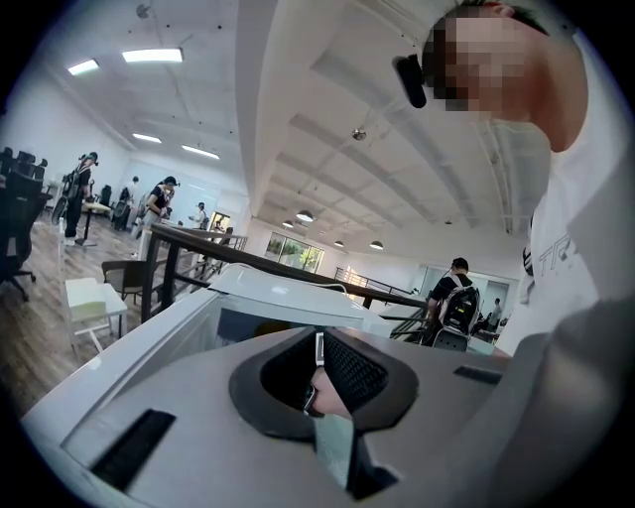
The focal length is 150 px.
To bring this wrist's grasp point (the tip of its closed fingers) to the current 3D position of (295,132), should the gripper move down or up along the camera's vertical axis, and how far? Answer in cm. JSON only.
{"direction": "up", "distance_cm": 289.4}

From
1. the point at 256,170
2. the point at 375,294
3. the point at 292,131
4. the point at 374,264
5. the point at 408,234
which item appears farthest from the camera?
the point at 374,264

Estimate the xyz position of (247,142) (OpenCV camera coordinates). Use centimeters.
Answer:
(-87.0, -132.5, 145.9)

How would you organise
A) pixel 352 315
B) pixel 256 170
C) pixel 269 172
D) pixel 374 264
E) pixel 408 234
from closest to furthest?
pixel 352 315
pixel 256 170
pixel 269 172
pixel 408 234
pixel 374 264

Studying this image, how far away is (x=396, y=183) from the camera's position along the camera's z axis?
12.174ft

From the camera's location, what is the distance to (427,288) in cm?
509.8

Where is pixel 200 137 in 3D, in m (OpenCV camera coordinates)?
(-3.789, -3.664, 3.290)

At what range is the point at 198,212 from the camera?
3953 millimetres

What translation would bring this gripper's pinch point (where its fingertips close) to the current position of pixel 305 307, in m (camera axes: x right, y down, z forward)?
(-0.041, 0.069, 0.209)

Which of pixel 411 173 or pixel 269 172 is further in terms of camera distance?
pixel 269 172

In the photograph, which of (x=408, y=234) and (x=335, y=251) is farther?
(x=335, y=251)

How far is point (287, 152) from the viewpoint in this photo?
12.624 ft

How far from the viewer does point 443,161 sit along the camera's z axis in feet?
7.20

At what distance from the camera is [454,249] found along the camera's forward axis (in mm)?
4018

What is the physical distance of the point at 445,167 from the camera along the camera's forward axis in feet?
7.53

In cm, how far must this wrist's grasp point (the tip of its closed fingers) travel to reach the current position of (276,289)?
29.3

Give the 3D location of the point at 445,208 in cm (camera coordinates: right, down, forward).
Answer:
(387.6, -132.9, 369.4)

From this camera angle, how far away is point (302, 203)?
21.106 feet

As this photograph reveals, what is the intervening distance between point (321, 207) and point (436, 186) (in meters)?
4.55

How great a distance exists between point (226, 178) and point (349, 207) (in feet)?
15.67

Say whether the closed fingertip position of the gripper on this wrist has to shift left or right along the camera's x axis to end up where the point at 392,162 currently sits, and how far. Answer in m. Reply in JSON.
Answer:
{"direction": "right", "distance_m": 1.697}

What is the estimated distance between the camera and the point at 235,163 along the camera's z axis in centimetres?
421.6

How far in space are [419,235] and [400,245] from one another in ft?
2.83

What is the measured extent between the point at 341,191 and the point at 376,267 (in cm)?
363.3

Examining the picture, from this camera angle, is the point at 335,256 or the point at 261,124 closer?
the point at 261,124

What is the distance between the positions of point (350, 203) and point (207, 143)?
5.59 meters

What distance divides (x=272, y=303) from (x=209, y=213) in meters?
5.41
